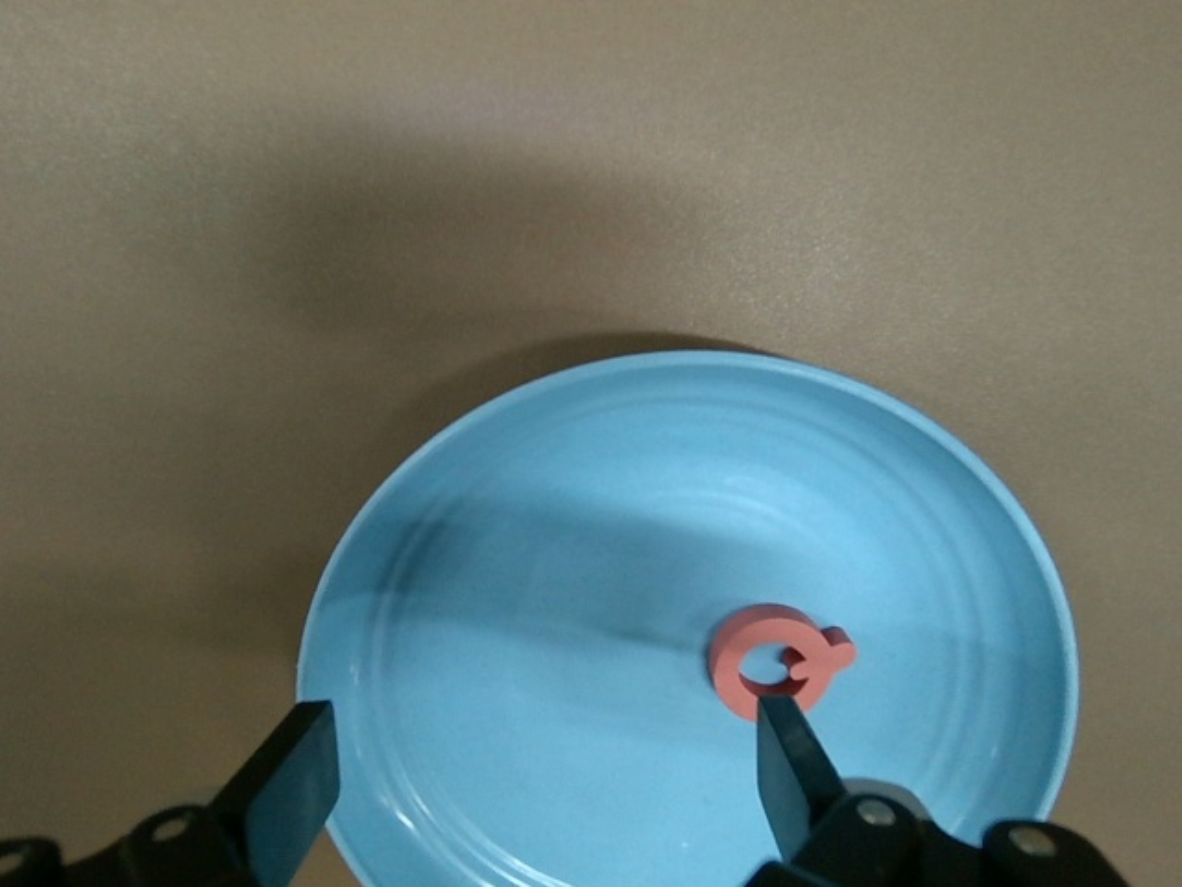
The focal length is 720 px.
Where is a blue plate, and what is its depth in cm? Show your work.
Pixel: (554, 555)
Endpoints: (307, 619), (1072, 619)
Size in the image = 1072 − 307 = 765 px
Physical size ≈ 18.4 cm
Distance = focal length × physical size ÷ size in the image = 720 × 18.4 ÷ 765 = 17.3 cm
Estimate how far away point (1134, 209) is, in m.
0.171
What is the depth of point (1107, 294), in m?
0.176
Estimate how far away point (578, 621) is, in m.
0.195
